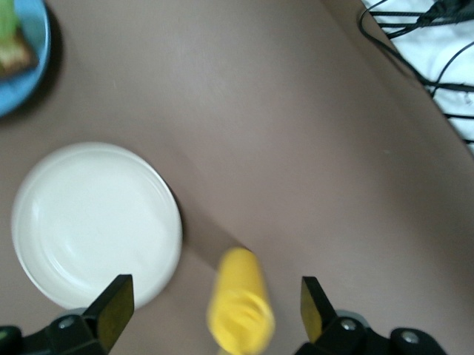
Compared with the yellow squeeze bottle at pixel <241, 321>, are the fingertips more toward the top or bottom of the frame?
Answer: The fingertips are nearer the top of the frame than the yellow squeeze bottle at pixel <241, 321>.
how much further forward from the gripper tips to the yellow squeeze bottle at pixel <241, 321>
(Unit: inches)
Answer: Approx. 2.1 inches.
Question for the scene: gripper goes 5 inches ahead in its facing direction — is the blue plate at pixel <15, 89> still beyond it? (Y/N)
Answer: Y
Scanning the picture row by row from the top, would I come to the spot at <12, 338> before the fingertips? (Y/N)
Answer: N.
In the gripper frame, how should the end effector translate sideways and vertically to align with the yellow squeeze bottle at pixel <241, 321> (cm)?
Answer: Shift 1.3 centimetres right and 5.9 centimetres down.
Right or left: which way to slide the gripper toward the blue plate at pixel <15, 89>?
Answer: The answer is left.
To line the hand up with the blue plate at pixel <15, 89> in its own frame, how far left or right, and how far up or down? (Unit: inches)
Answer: You'd move 10.0 inches left and 5.7 inches up.
